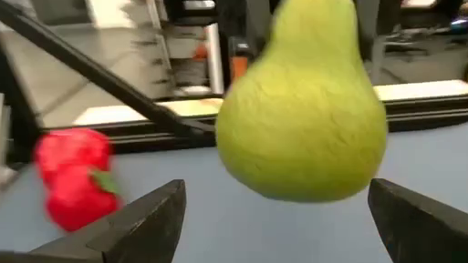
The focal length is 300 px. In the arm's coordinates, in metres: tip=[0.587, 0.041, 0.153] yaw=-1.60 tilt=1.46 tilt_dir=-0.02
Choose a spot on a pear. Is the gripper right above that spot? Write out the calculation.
Pear: at (306, 111)
Going straight down, the gripper lands: below the picture
Gap right in the picture ≈ 0.014 m
Gap up in the picture ≈ 0.014 m
Picture right, in the arm's axes = (cos(yaw), sin(yaw)) = (cos(-1.60), sin(-1.60)) = (-0.029, -1.000)
Picture up, in the arm's axes = (-sin(yaw), cos(yaw)) = (1.000, -0.029)
Move = gap right × picture right + gap up × picture up = 0.014 × (-0.029, -1.000) + 0.014 × (1.000, -0.029) = (0.014, -0.014) m
Target = tip + move = (0.587, 0.041) + (0.014, -0.014) = (0.601, 0.027) m
Length of the move = √(0.014² + (-0.014)²) = 0.01980 m
Lined up (within 0.02 m)? 0.01980 < 0.02, so yes
